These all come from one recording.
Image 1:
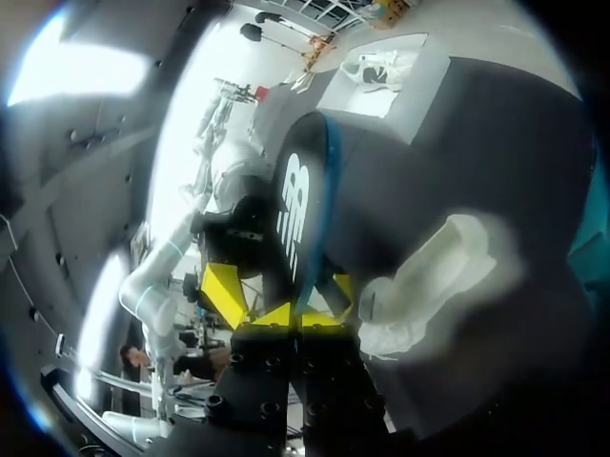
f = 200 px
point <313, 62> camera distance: 3.5 m.
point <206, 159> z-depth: 1.4 m.
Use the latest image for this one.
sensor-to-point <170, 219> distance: 4.4 m.
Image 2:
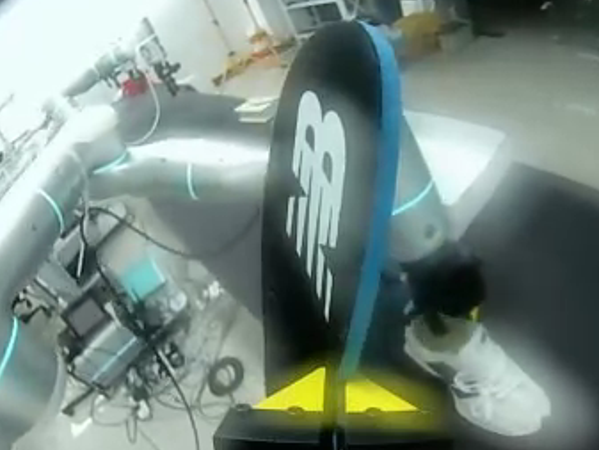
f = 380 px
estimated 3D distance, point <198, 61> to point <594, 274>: 4.9 m.
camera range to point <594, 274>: 0.5 m.
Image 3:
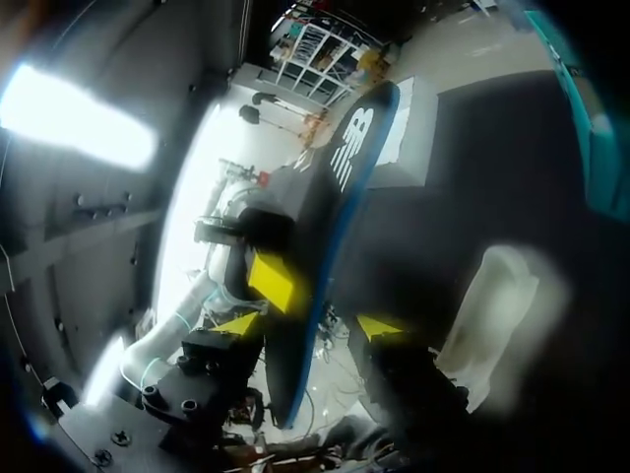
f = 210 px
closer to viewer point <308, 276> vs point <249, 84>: Point <308, 276>.
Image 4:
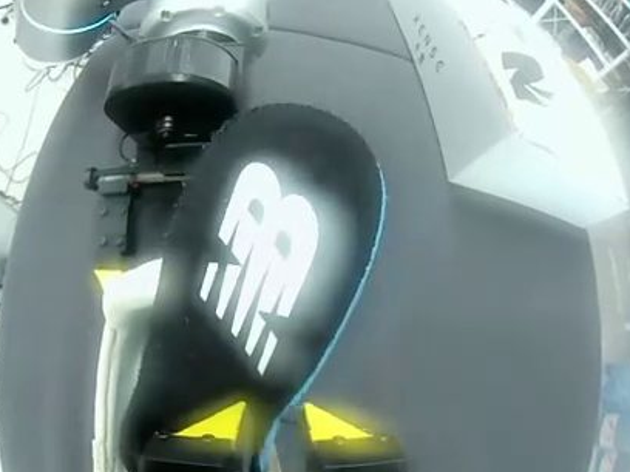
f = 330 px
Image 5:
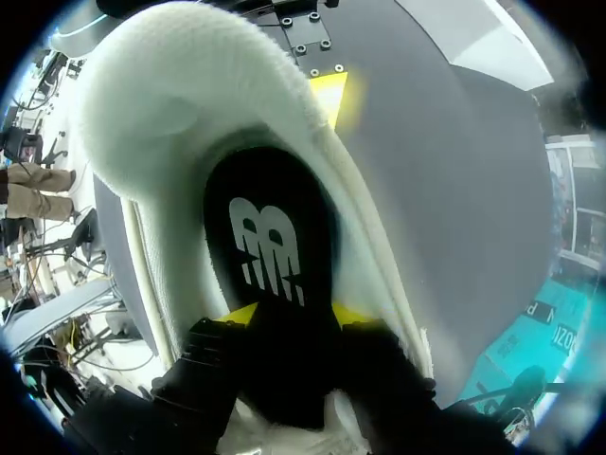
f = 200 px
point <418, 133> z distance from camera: 0.1 m.
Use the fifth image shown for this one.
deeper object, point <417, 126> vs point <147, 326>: Point <147, 326>.
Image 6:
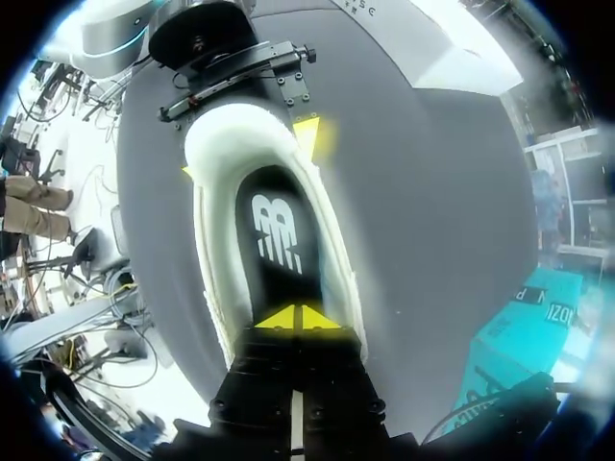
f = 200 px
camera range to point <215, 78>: 0.1 m.
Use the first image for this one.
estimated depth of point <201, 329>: 3.5 m.
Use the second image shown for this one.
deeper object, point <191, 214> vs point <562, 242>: Point <191, 214>.
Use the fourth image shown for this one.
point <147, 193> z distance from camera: 0.2 m.
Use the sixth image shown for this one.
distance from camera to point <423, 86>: 0.2 m.
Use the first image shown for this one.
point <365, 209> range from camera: 0.5 m.
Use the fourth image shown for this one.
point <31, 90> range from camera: 1.0 m.
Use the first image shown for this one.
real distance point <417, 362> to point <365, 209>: 0.4 m.
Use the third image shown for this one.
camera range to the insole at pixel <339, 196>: 0.1 m.
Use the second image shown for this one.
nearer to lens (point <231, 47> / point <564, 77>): Point <564, 77>.
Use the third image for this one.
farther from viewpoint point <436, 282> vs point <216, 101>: Point <216, 101>.
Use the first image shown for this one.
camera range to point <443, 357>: 0.2 m.
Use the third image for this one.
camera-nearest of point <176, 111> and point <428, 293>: Point <428, 293>.
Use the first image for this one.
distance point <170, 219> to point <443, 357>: 5.5 m.
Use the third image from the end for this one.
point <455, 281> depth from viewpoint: 0.3 m.
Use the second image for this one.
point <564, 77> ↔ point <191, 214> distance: 2.9 m.
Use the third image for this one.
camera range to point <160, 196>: 3.7 m.
